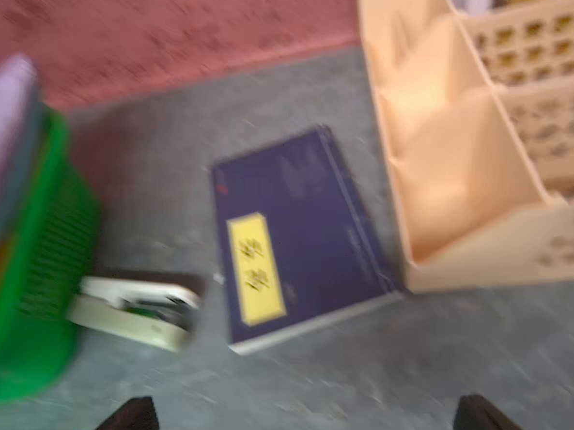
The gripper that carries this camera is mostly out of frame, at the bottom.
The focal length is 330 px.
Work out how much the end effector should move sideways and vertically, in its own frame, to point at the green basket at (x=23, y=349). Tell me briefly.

It's 19.2 cm to the left and 7.8 cm down.

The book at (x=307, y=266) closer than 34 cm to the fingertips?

Yes

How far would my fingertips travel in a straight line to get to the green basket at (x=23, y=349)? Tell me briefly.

I estimate 23.1 cm.

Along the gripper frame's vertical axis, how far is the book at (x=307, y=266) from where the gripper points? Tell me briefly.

You'd move 5.4 cm down.

